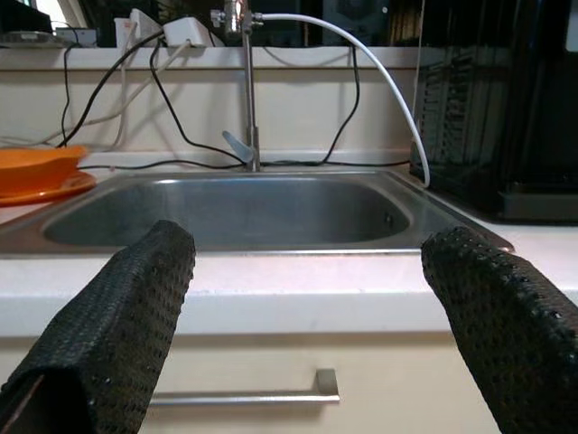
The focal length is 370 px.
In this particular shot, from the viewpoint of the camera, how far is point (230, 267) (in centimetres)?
30.1

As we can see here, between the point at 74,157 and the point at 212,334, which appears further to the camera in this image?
the point at 74,157

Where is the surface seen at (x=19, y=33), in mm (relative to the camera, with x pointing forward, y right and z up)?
(659, -490, 325)

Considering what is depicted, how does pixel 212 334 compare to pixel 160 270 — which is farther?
pixel 212 334

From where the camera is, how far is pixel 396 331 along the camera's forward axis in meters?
0.26

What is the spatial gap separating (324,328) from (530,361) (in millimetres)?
211

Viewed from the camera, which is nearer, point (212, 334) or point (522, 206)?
point (212, 334)

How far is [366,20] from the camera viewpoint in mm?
740

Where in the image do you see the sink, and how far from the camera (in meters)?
(236, 212), 0.718 meters

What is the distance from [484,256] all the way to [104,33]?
34.65 inches

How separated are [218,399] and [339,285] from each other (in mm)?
132

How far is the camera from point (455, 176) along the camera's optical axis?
0.51 metres

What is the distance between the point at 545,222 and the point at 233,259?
1.161ft

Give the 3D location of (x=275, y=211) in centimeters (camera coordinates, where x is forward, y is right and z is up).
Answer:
(71.7, -2.6, 0.3)

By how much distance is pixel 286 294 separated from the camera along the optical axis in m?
0.26

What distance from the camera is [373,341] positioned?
278mm

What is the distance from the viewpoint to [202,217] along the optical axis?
0.72 m

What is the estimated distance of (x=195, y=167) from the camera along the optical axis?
2.569 feet
